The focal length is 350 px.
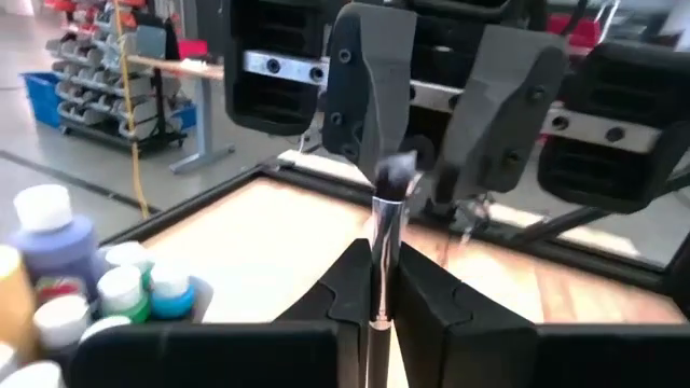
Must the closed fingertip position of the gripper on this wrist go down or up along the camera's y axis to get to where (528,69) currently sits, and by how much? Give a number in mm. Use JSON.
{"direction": "up", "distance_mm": 62}

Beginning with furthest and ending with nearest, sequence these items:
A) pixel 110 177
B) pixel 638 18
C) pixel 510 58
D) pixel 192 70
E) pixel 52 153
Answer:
pixel 638 18 → pixel 52 153 → pixel 110 177 → pixel 192 70 → pixel 510 58

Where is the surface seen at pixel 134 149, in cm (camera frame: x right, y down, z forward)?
(-154.0, -34.5, 249.7)

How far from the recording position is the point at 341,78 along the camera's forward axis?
13.4 cm

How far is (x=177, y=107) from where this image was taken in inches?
119.50

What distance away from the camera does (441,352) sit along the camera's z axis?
0.061 metres

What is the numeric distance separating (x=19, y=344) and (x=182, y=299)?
100 millimetres

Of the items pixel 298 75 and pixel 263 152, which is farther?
pixel 263 152

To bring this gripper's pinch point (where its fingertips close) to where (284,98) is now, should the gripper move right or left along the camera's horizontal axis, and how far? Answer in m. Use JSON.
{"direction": "left", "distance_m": 0.041}

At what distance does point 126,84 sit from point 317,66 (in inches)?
100.78

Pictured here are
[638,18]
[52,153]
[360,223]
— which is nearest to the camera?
[360,223]

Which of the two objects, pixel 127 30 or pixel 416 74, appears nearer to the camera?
pixel 416 74

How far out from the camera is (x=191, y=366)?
36mm

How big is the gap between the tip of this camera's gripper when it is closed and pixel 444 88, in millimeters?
76

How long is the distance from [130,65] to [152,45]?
0.842ft

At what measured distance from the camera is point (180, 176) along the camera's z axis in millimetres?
2535

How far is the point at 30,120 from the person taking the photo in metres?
3.069

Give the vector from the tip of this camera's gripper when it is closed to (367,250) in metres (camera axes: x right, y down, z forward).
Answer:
(-0.005, -0.004, -0.014)

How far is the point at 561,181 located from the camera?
0.150 m

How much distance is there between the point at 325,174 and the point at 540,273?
0.429m

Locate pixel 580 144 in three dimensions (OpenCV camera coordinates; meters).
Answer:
(0.099, -0.022, 0.147)

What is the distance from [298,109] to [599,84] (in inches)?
4.99

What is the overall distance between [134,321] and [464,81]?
0.955 ft

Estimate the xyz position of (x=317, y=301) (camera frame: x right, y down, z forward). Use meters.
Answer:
(-0.006, 0.020, 0.067)

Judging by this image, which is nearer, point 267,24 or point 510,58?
point 510,58

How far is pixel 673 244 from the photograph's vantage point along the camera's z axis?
2.554 metres

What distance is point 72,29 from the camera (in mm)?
2590
